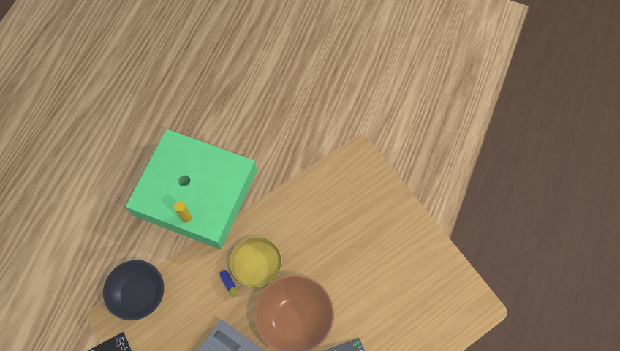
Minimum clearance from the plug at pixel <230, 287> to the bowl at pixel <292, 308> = 2.1 in
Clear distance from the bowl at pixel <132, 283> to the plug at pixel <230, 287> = 3.9 in
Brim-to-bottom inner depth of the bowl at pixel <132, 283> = 1.3 in
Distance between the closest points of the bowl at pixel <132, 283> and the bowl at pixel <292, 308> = 6.6 in
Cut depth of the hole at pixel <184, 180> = 1.7 in
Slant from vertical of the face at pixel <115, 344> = 66 degrees
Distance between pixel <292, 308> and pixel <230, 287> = 4.6 in
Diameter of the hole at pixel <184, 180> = 0.9 in
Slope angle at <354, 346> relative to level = 27 degrees
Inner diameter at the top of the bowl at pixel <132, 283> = 4.1 in
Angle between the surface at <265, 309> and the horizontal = 52 degrees
